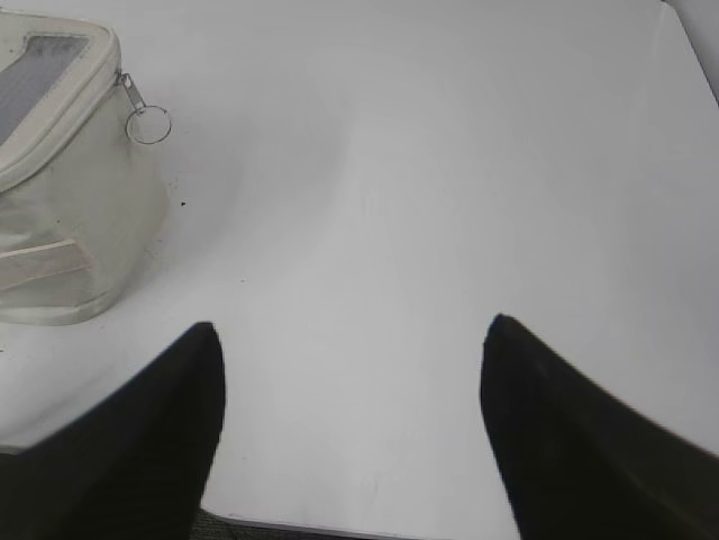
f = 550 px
Looking at the point at (344, 129) and the point at (428, 413), the one further back is the point at (344, 129).
The point at (344, 129) and the point at (214, 420) are 403 mm apart.
In this image, the depth of the point at (319, 271) is roughly 408 mm.
The vector from the point at (147, 471) to the point at (319, 271) has a length of 329 mm.
As the crow flies, the point at (428, 413) to the point at (608, 302) is 155 mm.
Relative to the camera, the point at (214, 420) sits at a depth of 111 mm.
